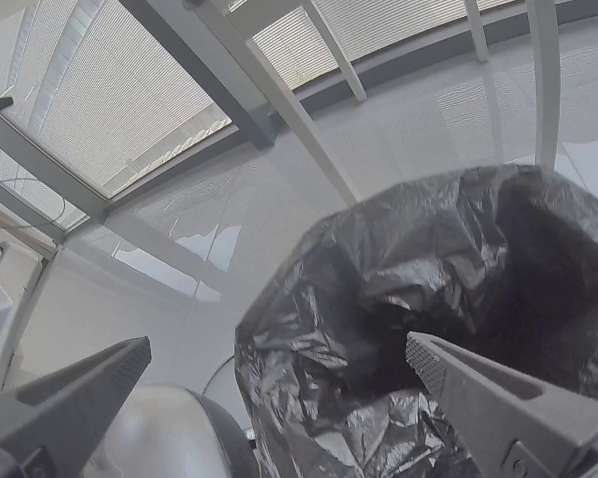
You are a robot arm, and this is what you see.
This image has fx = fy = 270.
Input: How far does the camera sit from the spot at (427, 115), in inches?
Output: 20.2 inches
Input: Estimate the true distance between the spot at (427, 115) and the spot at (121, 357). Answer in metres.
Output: 0.624 metres
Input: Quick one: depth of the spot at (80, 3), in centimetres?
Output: 49.7 centimetres
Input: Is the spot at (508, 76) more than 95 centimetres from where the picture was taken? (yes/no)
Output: no
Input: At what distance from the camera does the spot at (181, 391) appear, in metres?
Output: 0.233 metres
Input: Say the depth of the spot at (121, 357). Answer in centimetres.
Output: 6.9 centimetres
